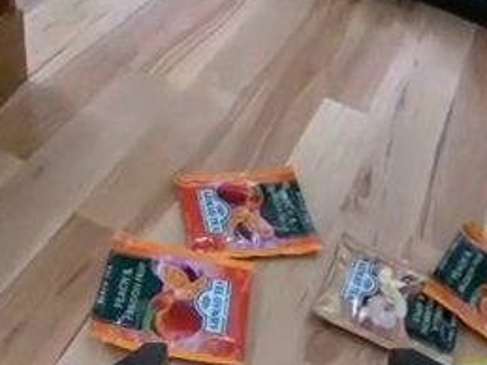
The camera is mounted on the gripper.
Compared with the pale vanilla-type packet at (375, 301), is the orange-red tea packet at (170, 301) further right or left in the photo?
left
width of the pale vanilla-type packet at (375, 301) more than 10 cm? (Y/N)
N.
